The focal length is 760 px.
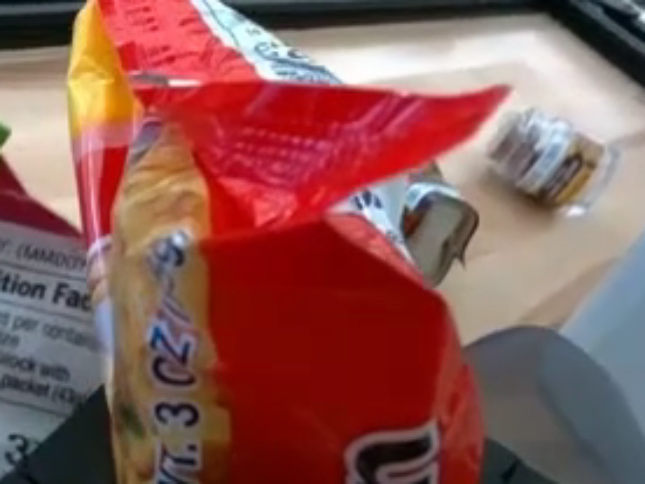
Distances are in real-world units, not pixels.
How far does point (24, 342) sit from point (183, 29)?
4.9 centimetres

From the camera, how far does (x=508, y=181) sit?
458 millimetres

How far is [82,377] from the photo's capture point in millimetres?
106

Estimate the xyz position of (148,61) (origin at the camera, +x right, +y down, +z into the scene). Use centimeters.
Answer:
(-2.1, -2.2, 9.0)

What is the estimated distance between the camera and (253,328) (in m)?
0.057

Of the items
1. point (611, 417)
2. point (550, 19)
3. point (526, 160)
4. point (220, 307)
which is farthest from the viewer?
point (550, 19)

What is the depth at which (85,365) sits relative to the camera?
0.351 feet

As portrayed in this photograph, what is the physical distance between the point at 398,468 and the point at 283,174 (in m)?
0.026

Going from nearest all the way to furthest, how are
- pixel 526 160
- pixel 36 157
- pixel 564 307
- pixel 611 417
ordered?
pixel 36 157, pixel 611 417, pixel 564 307, pixel 526 160

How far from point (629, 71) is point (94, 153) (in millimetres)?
657

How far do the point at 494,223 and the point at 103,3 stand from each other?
0.340m

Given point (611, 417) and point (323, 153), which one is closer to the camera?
point (323, 153)

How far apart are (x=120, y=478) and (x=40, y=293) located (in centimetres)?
5.2

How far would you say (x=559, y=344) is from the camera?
1.128 feet

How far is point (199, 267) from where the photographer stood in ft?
0.185

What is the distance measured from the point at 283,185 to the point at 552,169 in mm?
395

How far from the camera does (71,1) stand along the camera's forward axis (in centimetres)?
35.2

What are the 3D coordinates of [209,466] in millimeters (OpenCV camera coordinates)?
(-9, 18, 59)

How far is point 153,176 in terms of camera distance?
6.8 cm

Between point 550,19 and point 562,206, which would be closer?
point 562,206

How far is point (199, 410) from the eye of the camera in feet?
0.190

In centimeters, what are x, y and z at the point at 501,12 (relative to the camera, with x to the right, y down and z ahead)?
(13.7, -18.2, 64.9)

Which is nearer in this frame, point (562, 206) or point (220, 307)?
point (220, 307)
